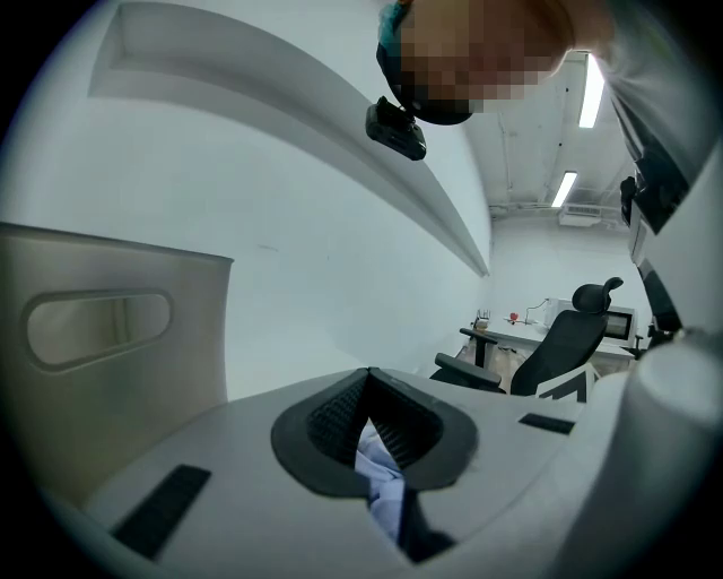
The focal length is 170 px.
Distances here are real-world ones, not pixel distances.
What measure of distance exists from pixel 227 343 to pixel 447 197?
3.458 feet

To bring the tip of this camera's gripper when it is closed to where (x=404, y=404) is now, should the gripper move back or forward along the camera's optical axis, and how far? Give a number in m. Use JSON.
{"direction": "back", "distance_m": 0.041}

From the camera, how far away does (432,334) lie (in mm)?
1188

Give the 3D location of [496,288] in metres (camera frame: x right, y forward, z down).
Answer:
(3.151, 3.468, 0.020)

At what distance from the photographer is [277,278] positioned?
382 mm

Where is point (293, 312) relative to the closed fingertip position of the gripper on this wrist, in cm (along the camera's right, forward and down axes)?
(-19.0, 31.0, 1.0)

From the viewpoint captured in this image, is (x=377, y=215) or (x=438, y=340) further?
(x=438, y=340)

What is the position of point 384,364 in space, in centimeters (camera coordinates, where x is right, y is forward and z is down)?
(9.8, 76.4, 36.2)

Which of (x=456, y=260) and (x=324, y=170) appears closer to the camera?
(x=324, y=170)

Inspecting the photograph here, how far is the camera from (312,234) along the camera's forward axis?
1.430 ft

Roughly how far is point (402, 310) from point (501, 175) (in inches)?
124.17

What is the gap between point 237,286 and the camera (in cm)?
31.7

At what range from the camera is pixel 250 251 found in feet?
1.078

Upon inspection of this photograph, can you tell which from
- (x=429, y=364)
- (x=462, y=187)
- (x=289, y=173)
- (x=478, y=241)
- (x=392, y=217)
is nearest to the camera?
(x=289, y=173)

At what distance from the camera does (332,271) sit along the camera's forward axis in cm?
49.9

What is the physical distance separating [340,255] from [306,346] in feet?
0.946

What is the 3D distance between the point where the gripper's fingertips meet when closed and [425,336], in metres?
1.101

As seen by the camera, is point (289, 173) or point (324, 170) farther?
point (324, 170)

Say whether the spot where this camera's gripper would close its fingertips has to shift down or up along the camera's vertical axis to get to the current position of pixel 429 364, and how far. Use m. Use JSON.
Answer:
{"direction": "down", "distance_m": 0.566}

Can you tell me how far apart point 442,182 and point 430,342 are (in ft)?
3.419

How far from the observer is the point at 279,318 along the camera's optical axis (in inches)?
15.51

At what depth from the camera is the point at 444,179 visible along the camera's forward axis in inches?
28.39

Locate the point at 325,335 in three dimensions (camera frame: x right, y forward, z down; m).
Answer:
(-0.116, 0.504, 0.144)

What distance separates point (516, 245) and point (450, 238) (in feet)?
11.298

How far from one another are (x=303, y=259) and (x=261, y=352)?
10.05 inches

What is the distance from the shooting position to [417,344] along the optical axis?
1.009 m

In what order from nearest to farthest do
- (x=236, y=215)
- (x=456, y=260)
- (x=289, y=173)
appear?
1. (x=236, y=215)
2. (x=289, y=173)
3. (x=456, y=260)
